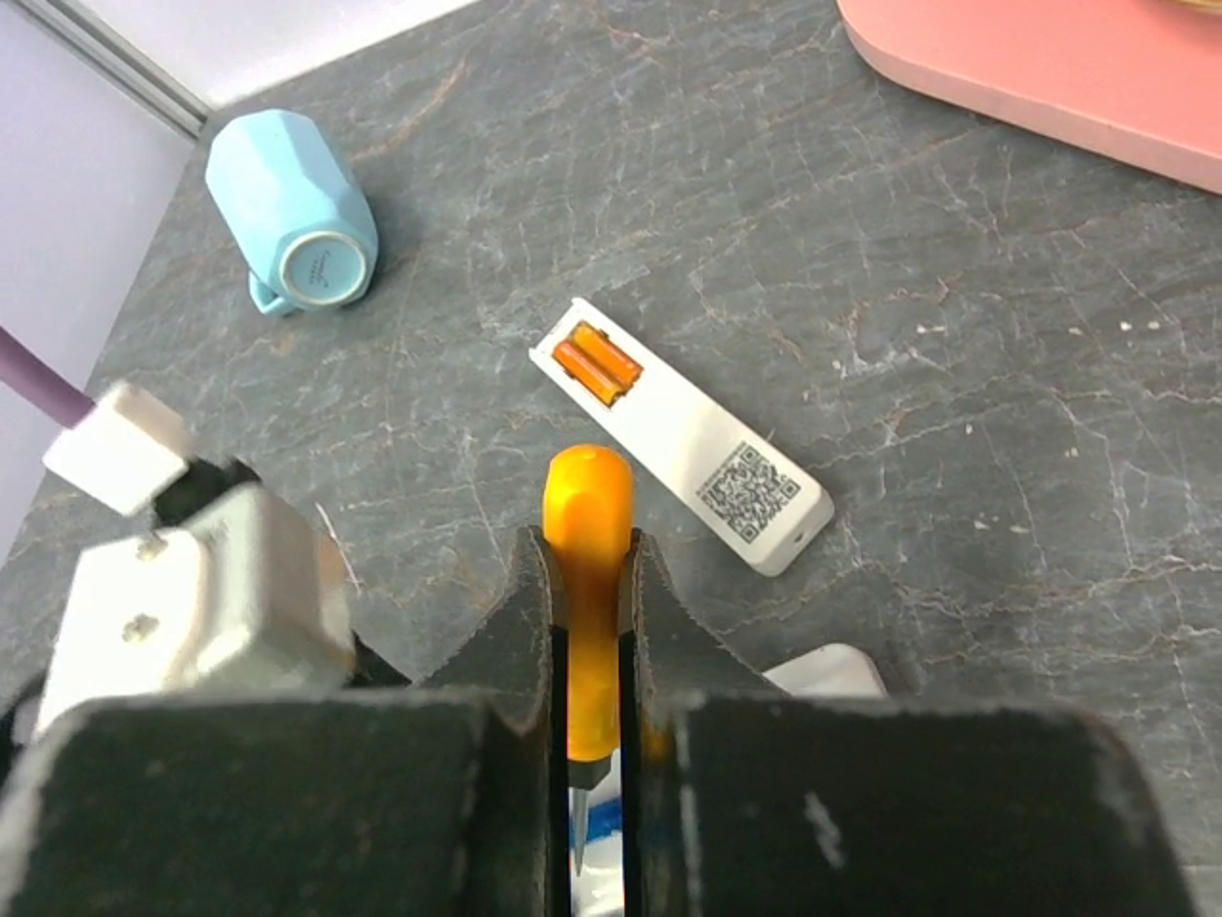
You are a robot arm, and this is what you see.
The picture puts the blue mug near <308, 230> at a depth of 394 mm.
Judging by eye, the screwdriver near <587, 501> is 126 mm from the camera.
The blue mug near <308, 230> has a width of 75 mm.
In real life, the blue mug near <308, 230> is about 123 mm long.
